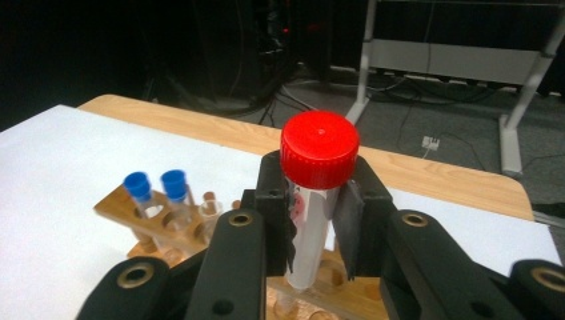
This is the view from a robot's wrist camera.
closer to camera (the spot at pixel <505, 26> vs the tube near <307, 243>) ... The tube near <307, 243>
point-to-point distance the tube near <307, 243>–the spot at pixel <188, 238> ... 0.14m
range to the spot at pixel <436, 156> ... 1.35m
the spot at pixel <436, 156> to the spot at pixel <407, 36> straight line ... 0.75m
range to the spot at pixel <188, 238> ... 0.21m
the spot at pixel <447, 144>/the spot at pixel <407, 36> closer to camera ... The spot at pixel <447, 144>
camera-to-spot at pixel <59, 183> distance ... 0.39m
Distance (the spot at pixel <273, 68>, the spot at pixel <59, 183>) ... 1.62m
